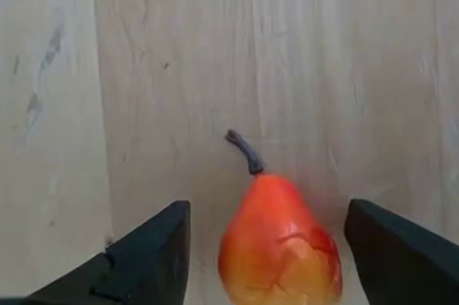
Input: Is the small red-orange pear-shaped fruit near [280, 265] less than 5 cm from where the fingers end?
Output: Yes
